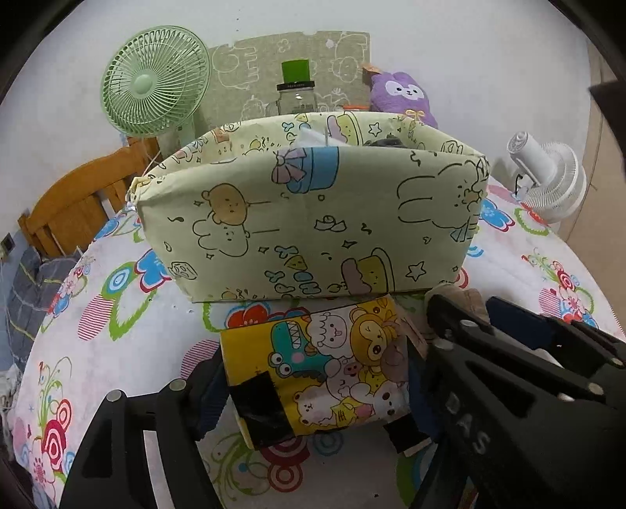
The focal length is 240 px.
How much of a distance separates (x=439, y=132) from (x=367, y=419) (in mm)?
178

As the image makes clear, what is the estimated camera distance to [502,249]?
184 mm

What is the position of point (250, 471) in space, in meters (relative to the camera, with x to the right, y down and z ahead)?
(-0.032, 0.098, 0.086)

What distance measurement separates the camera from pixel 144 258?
0.218 metres

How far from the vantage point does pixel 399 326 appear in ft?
0.313

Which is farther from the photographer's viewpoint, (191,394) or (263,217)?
(263,217)

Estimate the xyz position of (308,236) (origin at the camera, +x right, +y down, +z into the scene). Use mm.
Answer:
(-4, -19, 121)

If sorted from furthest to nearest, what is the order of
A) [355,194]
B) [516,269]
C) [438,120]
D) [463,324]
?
[438,120] → [516,269] → [355,194] → [463,324]

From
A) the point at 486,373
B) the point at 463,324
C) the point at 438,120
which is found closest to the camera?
the point at 486,373

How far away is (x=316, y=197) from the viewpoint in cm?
10.5

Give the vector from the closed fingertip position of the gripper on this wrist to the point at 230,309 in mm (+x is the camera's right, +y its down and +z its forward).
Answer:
(-60, -9, 31)

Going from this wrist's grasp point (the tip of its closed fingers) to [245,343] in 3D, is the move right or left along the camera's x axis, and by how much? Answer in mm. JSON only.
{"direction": "left", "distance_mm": 27}

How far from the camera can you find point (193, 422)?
0.190 feet

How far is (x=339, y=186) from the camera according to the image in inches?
3.96

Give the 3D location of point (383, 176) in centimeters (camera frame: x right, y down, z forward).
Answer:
(3.0, -4.2, 9.6)

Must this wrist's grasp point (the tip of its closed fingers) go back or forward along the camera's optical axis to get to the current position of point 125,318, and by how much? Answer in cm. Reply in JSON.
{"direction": "forward", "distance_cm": 2.9}

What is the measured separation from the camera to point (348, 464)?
0.088 metres

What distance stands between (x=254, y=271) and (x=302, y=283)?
0.098ft

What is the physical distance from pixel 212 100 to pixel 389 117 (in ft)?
1.574

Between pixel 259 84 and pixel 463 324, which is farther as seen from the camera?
pixel 259 84

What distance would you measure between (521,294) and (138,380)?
0.985 feet

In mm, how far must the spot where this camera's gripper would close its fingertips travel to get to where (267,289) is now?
43

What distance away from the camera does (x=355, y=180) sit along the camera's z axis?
0.098 metres

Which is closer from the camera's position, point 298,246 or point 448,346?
point 448,346

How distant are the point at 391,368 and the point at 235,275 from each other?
0.330 ft

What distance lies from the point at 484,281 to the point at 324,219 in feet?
0.472

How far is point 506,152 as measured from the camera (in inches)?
21.46
